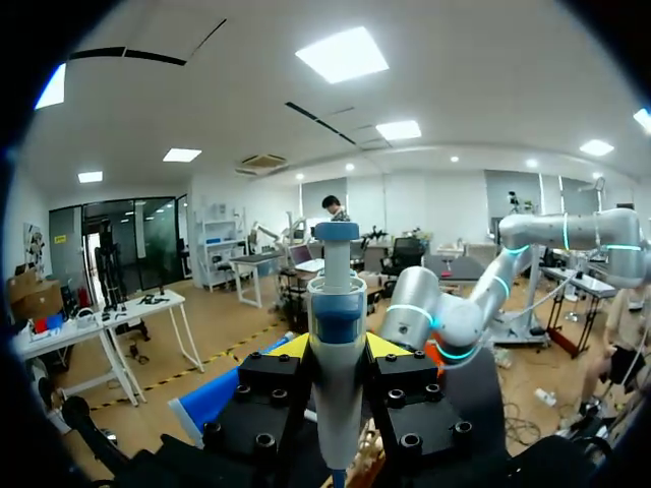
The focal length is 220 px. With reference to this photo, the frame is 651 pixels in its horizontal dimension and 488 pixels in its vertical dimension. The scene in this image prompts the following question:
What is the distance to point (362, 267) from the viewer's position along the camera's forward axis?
4.474 metres

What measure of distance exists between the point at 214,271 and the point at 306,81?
156.96 inches

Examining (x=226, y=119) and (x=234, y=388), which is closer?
(x=234, y=388)

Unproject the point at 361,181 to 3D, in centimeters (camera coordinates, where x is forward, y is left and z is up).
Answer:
(558.4, -69.2, 196.4)

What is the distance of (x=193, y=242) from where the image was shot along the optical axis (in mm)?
4059

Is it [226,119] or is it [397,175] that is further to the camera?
[397,175]

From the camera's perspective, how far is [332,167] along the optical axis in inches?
182.93

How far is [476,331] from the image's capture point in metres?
0.323

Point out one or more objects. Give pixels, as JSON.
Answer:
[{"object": "pipette", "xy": [337, 265]}]

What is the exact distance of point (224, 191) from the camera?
4.524 m

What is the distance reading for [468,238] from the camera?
4.531 metres

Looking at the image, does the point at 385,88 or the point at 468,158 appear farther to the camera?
the point at 468,158

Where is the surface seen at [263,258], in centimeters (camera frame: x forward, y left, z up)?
(327.7, 113.5, -7.3)

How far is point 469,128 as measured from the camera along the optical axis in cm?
235.3

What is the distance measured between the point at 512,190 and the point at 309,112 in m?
4.912

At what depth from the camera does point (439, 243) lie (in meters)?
4.852

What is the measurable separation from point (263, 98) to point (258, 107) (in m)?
0.198

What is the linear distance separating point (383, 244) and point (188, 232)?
4.386 meters
